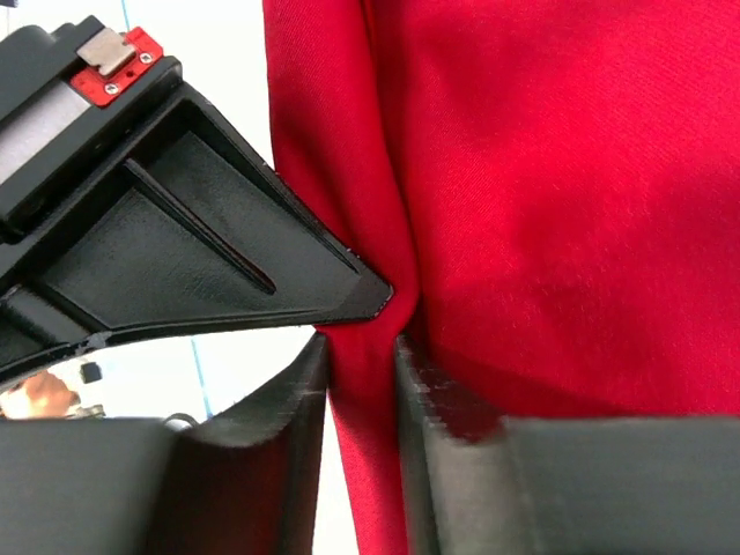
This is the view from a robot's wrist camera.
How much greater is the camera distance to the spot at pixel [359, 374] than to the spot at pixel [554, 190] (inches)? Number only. 1.0
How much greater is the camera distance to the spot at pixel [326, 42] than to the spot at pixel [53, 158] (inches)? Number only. 1.3
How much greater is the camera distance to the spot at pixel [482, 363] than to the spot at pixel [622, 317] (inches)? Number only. 1.0
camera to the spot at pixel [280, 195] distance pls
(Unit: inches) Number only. 4.9
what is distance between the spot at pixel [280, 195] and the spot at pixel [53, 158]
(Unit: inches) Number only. 2.0
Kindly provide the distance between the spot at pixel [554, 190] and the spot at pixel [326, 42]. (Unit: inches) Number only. 2.8
